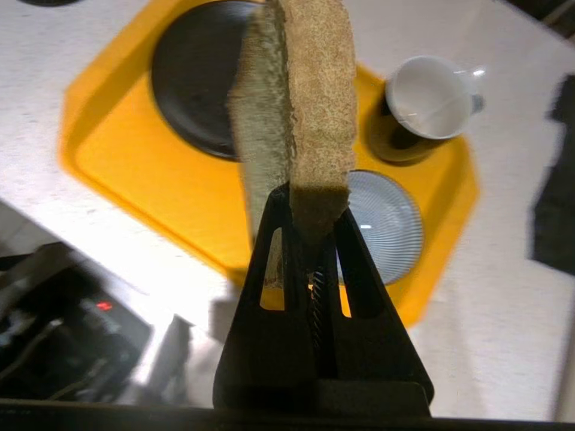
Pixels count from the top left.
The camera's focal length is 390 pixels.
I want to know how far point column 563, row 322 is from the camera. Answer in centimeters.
Looks like 43.3 centimeters.

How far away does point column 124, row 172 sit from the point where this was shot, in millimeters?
Roughly 378 millimeters from the viewpoint.

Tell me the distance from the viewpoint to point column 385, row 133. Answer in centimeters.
39.9 centimeters or so.

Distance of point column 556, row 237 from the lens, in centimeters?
Somewhere near 45.8 centimeters.

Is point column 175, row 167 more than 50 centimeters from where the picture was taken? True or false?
False.

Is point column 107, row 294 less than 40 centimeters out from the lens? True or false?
False.

